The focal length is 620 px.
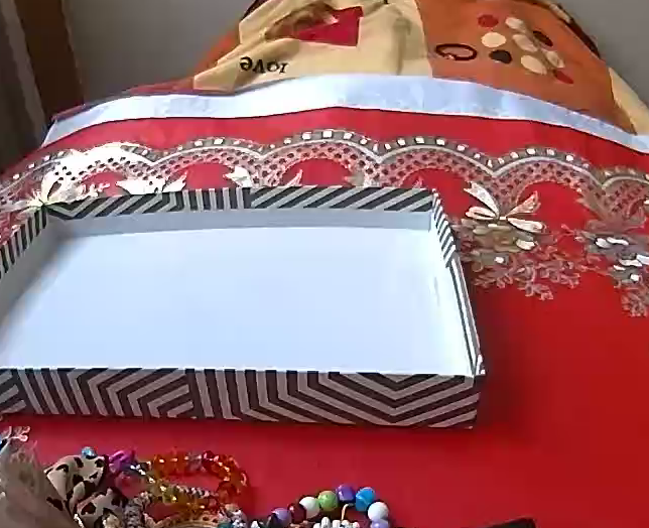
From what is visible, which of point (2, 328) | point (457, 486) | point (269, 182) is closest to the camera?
point (457, 486)

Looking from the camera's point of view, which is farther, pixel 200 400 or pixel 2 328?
pixel 2 328

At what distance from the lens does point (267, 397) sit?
30.7 centimetres

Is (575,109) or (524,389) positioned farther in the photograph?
(575,109)

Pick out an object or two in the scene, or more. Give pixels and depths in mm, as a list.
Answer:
- blanket-covered mound [417,25]: 758 mm
- striped black-and-white box [205,399]: 311 mm

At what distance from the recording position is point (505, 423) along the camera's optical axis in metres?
0.32

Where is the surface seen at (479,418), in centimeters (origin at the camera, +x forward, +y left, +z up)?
(32.3, -8.5, -8.0)

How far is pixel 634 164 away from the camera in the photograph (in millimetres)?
590

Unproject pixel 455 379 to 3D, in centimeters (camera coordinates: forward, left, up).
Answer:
(29.5, -6.4, -5.4)

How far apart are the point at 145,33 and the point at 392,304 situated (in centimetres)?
75.2

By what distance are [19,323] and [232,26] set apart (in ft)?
2.22

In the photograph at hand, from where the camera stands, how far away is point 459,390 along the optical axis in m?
0.30

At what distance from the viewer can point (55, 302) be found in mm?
430

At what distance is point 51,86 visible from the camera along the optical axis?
0.93 metres

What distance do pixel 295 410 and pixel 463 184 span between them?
0.33 meters

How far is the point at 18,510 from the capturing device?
0.18 meters

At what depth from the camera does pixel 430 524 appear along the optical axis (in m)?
0.27

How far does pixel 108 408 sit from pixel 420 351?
18.6 cm
